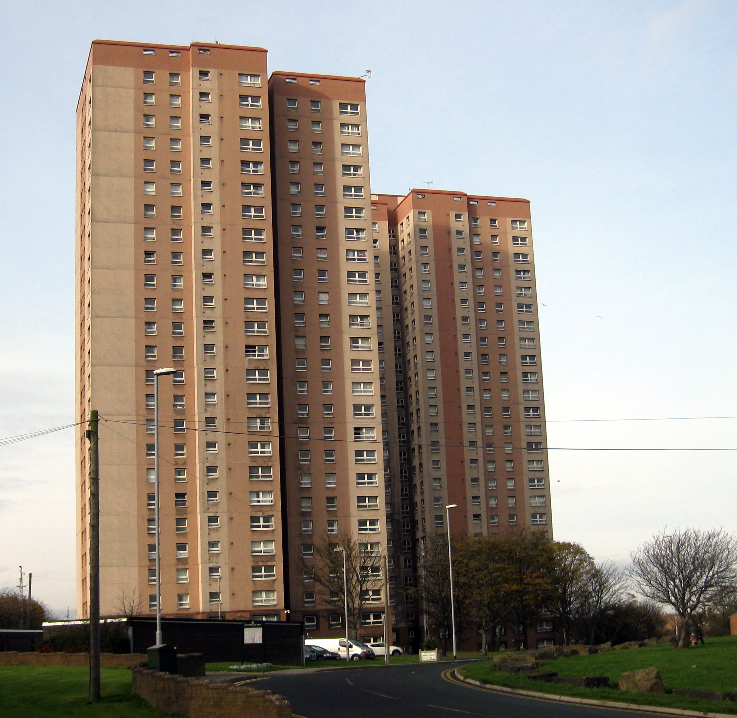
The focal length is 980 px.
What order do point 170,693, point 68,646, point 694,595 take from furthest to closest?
point 694,595 > point 68,646 > point 170,693

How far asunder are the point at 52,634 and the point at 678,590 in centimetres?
4011

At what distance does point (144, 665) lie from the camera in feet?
117

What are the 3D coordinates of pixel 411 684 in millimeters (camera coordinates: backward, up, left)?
(-38688, -12846, -1692)

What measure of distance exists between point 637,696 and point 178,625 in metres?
38.2

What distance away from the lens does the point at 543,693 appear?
3173 cm

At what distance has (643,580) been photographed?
6912 cm

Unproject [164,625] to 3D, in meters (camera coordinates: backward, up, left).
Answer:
(-59.50, -16.22, 12.42)

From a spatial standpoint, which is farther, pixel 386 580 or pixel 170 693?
pixel 386 580

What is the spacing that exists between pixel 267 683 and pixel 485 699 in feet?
40.6

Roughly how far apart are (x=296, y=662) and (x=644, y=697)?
123ft

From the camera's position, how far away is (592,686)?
32312mm

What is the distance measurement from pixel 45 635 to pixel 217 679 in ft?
64.5

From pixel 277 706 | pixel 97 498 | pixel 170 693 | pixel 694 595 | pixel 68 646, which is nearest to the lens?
pixel 277 706

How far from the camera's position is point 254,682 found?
4097cm

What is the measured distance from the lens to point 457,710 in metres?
27.2

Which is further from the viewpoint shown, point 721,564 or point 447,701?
point 721,564

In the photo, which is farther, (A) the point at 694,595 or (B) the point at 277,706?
(A) the point at 694,595

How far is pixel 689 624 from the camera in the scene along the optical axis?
61.1 m

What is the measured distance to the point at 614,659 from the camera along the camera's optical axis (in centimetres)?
4803

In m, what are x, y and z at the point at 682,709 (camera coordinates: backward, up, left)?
(-25.44, -9.12, -8.17)

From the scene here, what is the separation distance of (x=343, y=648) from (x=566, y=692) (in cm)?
4855

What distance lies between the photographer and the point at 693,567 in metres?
66.3
